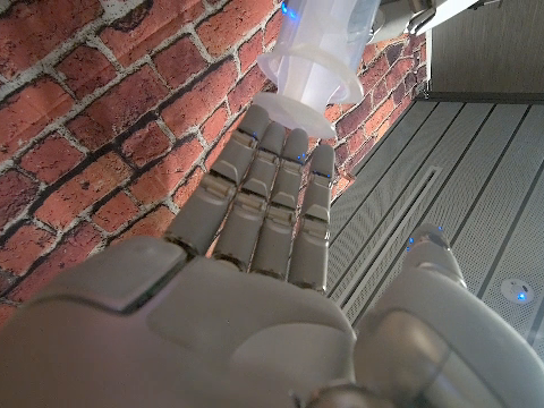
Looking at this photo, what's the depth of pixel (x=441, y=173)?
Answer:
Pixel (x=441, y=173) sits about 160.5 cm away.
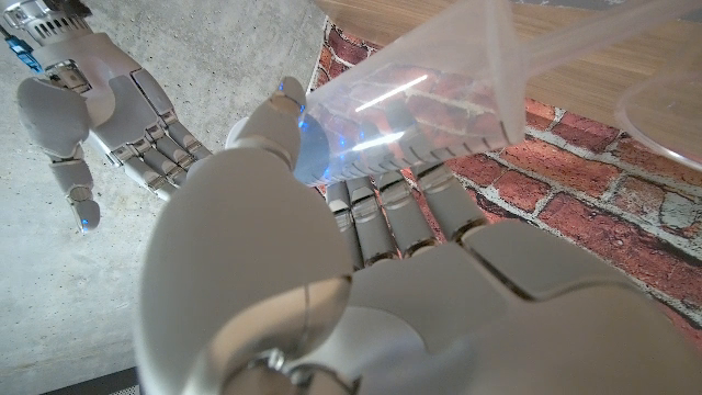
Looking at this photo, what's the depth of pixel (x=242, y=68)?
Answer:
Pixel (x=242, y=68) sits about 76.7 cm away.
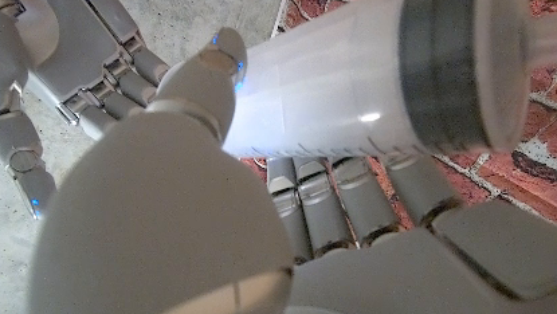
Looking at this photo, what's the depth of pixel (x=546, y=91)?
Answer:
Pixel (x=546, y=91) sits about 44.8 cm away.
